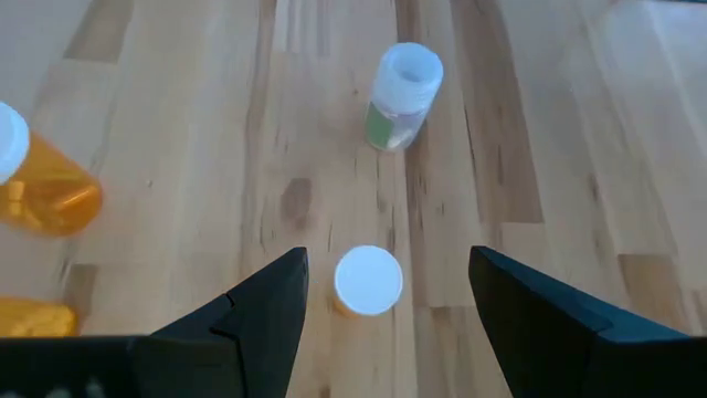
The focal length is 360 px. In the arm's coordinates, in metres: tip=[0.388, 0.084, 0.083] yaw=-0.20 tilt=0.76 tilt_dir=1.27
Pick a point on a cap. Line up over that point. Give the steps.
Cap: at (369, 272)
Where the gripper would land: (378, 279)
Error right in the image ≈ -0.004 m
Error up in the image ≈ 0.002 m
Image right, in the arm's axes = (cos(yaw), sin(yaw)) = (cos(-0.20), sin(-0.20)) = (0.980, -0.199)
Image up, in the arm's axes = (-sin(yaw), cos(yaw)) = (0.199, 0.980)
Move = error right · image right + error up · image up = -0.004 · (0.980, -0.199) + 0.002 · (0.199, 0.980) = (-0.004, 0.003) m
Goal = tip + move = (0.388, 0.084) + (-0.004, 0.003) = (0.384, 0.087) m
Distance to move = √((-0.004)² + 0.003²) = 0.005 m
Already lined up (within 0.02 m)? 0.005 < 0.02, so yes
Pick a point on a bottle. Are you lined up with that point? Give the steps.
Bottle: at (411, 71)
Where the gripper would land: (378, 279)
Error right in the image ≈ 0.017 m
Error up in the image ≈ 0.100 m
Image right, in the arm's axes = (cos(yaw), sin(yaw)) = (cos(-0.20), sin(-0.20)) = (0.980, -0.199)
Image up, in the arm's axes = (-sin(yaw), cos(yaw)) = (0.199, 0.980)
Move = error right · image right + error up · image up = 0.017 · (0.980, -0.199) + 0.100 · (0.199, 0.980) = (0.037, 0.095) m
Goal = tip + move = (0.388, 0.084) + (0.037, 0.095) = (0.425, 0.179) m
Distance to move = √(0.037² + 0.095²) = 0.102 m
Lined up (within 0.02 m)? 0.102 ≥ 0.02, so no
